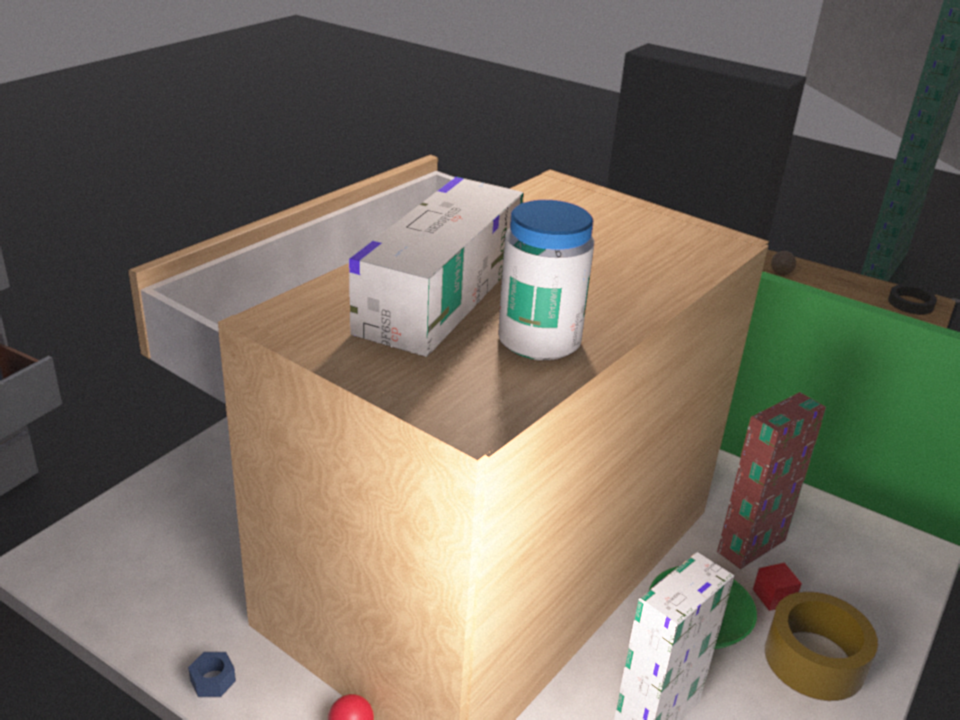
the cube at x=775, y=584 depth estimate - 1058 mm.
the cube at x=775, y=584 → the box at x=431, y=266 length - 564 mm.
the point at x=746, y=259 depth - 977 mm.
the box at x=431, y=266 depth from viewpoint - 766 mm.
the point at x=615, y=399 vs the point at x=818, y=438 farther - The point at x=818, y=438.
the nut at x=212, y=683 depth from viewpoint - 922 mm.
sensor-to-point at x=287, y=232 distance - 1055 mm.
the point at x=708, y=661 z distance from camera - 923 mm.
